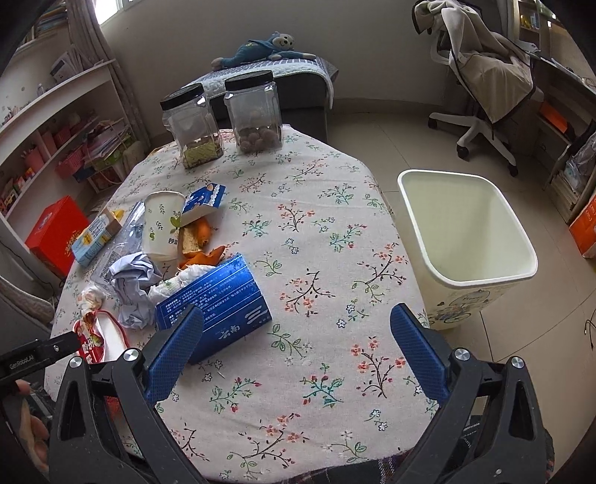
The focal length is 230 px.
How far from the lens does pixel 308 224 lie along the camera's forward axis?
0.295m

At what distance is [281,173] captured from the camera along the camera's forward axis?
37.3cm

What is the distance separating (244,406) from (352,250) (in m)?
0.203

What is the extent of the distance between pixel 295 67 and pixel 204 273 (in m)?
0.620

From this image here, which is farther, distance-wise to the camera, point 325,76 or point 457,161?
point 457,161

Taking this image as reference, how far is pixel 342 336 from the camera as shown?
0.202 m

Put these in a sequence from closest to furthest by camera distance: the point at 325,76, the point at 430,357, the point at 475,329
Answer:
the point at 430,357
the point at 475,329
the point at 325,76

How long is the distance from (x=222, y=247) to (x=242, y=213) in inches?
2.85

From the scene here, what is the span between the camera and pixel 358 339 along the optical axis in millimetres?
198

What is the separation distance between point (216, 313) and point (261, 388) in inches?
3.18

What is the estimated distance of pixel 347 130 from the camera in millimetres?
1009

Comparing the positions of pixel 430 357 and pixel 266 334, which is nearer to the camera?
pixel 430 357

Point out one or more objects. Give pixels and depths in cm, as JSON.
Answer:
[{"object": "office chair", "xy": [472, 123], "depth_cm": 82.8}, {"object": "cream bin", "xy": [469, 242], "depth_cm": 40.2}, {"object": "blue box", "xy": [215, 305], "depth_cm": 19.2}, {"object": "blue plush", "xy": [256, 48], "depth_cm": 68.6}]

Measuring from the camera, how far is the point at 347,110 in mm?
1157

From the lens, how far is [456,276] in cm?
43.2

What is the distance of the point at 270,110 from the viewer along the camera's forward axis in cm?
36.8

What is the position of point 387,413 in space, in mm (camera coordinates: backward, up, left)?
(-148, -148, -77)

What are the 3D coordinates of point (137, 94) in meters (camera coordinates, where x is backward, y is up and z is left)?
(-0.927, 0.925, 0.996)
